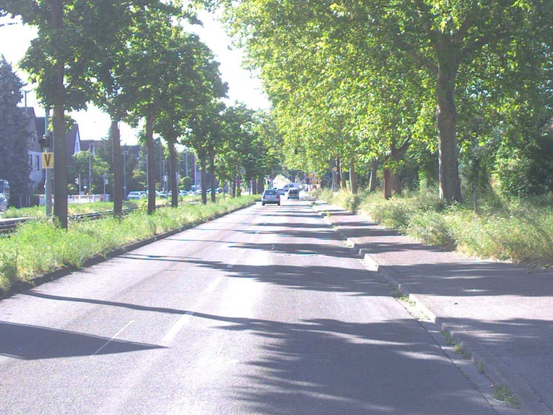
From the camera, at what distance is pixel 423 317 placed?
1491cm

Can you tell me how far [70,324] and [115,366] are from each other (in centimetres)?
366

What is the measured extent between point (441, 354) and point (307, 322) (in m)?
3.06

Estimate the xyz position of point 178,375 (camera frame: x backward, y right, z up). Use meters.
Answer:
(-10.61, -0.79, -1.35)

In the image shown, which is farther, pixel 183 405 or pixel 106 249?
pixel 106 249

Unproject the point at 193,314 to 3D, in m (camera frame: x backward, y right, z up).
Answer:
(-15.54, -0.97, -1.26)

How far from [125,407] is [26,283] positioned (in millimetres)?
10601

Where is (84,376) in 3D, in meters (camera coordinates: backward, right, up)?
(-10.72, -1.56, -1.36)

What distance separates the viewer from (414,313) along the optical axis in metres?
15.5

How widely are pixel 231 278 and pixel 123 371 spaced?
10740 millimetres

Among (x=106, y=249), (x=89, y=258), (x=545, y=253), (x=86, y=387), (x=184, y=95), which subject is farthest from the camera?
(x=184, y=95)

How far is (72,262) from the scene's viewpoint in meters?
23.8

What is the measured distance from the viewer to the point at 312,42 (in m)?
37.7

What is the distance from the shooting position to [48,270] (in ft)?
70.9

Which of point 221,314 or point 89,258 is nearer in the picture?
point 221,314

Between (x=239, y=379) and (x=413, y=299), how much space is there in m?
7.56

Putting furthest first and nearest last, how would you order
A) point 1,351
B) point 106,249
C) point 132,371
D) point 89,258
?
point 106,249 → point 89,258 → point 1,351 → point 132,371

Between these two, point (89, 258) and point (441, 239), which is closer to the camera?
point (89, 258)

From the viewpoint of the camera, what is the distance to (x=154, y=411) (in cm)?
891

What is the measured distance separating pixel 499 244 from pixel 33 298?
9.53 metres

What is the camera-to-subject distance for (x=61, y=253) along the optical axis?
23.5m

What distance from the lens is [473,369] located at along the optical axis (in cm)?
1085

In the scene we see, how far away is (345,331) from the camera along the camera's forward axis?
44.7 ft
